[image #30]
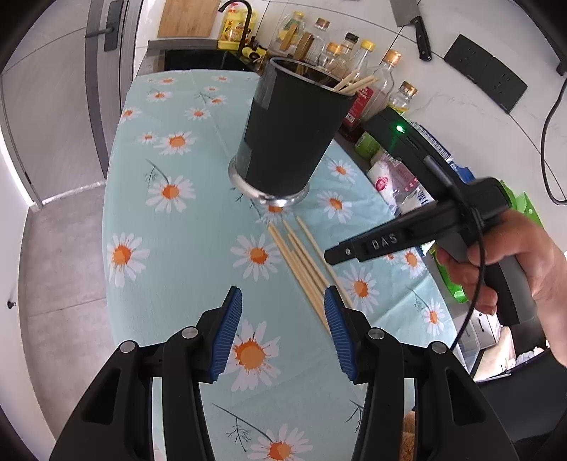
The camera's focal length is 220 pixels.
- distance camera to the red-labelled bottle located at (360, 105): 0.408 m
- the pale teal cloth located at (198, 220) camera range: 0.232 m
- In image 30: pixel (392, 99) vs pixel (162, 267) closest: Pixel (162, 267)
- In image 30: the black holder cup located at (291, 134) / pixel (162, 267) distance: 0.183 m
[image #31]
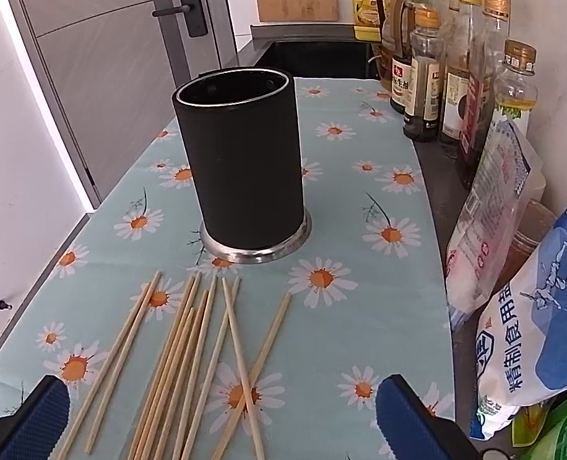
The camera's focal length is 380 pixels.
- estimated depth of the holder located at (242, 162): 0.312 m
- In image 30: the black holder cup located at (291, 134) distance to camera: 0.204 m
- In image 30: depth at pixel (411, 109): 0.359 m
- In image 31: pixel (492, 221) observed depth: 0.248 m
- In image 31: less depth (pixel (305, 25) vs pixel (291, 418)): Pixel (291, 418)
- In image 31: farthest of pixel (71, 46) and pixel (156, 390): Pixel (71, 46)
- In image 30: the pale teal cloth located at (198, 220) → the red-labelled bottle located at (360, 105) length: 0.421 m
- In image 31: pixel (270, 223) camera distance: 0.359 m
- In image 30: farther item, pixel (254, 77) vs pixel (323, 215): Pixel (254, 77)
